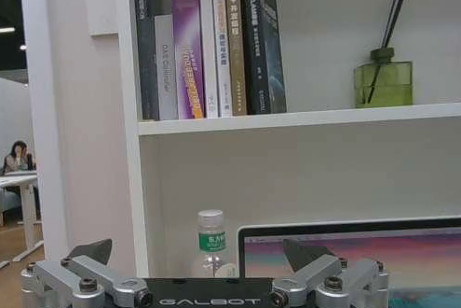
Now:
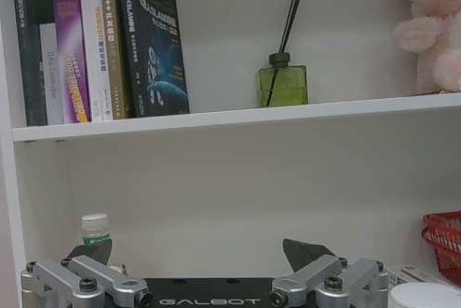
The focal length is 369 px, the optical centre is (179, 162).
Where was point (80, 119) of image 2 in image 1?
[195, 114]
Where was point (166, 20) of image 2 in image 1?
[270, 12]
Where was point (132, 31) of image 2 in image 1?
[255, 24]
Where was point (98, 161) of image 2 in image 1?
[188, 156]
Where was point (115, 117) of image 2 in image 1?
[235, 112]
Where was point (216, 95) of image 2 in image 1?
[312, 91]
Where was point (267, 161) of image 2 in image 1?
[362, 159]
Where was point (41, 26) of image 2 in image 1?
[156, 18]
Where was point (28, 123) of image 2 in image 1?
[144, 117]
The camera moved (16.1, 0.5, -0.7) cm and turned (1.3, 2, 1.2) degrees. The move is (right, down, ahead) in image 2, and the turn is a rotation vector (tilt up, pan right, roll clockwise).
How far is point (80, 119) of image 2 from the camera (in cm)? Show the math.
In image 1: (195, 114)
Lens distortion: small
With the camera's turn undone = (195, 114) rotated by (-1.3, -2, -1.2) degrees = (181, 122)
Parallax in x = 181 − 80 = 101 px
Pixels from centre = 181 − 179 = 2 px
Depth = (focal length × move right − pixels from centre × move ahead) / parallax = (369 × 16.1 − 2 × (-0.7)) / 101 = (5940.9 − (-1.4)) / 101 = 5942.3 / 101 = 58.8 cm
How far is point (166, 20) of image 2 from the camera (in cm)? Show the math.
In image 1: (270, 12)
Lens distortion: small
With the camera's turn undone = (270, 12) rotated by (-1.3, -2, -1.2) degrees = (253, 21)
Parallax in x = 253 − 166 = 87 px
Pixels from centre = 253 − 179 = 74 px
Depth = (focal length × move right − pixels from centre × move ahead) / parallax = (369 × 16.1 − 74 × (-0.7)) / 87 = (5940.9 − (-51.8)) / 87 = 5992.7 / 87 = 68.9 cm
